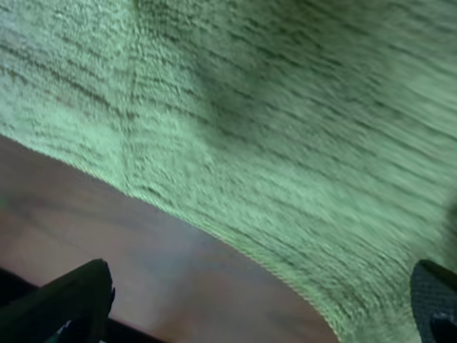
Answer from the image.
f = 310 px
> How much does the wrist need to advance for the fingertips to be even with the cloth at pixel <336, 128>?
19mm
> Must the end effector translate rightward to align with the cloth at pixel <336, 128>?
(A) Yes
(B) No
A
